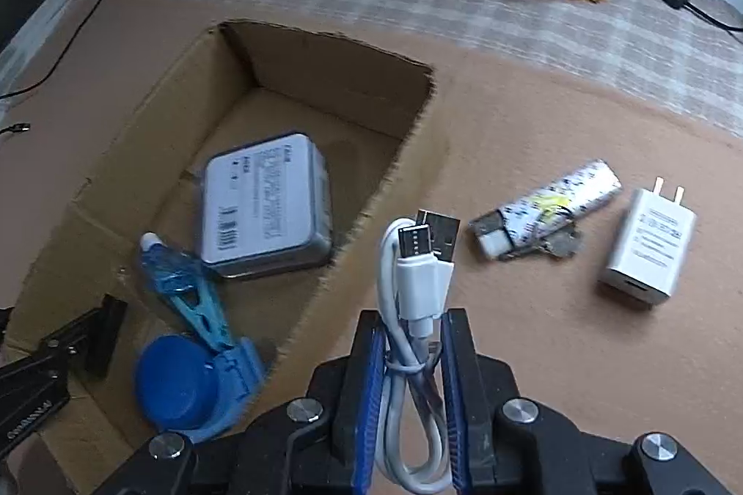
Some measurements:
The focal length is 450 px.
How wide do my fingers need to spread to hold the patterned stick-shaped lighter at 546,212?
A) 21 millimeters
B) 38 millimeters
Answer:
B
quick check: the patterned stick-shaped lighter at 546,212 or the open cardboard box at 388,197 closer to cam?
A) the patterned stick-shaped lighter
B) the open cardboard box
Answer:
B
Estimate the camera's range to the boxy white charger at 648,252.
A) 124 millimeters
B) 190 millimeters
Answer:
B
